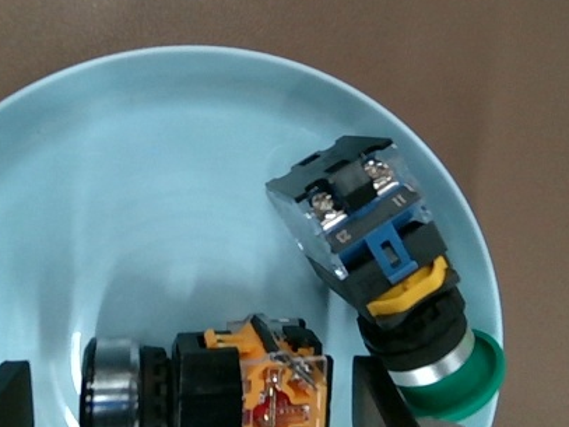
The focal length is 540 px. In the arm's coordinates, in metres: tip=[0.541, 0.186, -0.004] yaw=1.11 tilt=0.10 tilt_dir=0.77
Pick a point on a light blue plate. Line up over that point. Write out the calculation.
Light blue plate: pixel (99, 206)
Going straight down, the gripper lands at: (195, 369)
Error right in the image: about -0.026 m
Error up in the image: about 0.051 m
Image right, in the arm's axes = (cos(yaw), sin(yaw)) = (cos(1.11), sin(1.11)) = (0.445, 0.896)
Image up, in the arm's axes = (-sin(yaw), cos(yaw)) = (-0.896, 0.445)
Move = error right * image right + error up * image up = -0.026 * (0.445, 0.896) + 0.051 * (-0.896, 0.445) = (-0.057, -0.001) m
Goal = tip + move = (0.541, 0.186) + (-0.057, -0.001) = (0.484, 0.185) m
Length of the move = sqrt((-0.057)^2 + (-0.001)^2) = 0.057 m
Lined up before moving (within 0.02 m)? 0.057 >= 0.02, so no
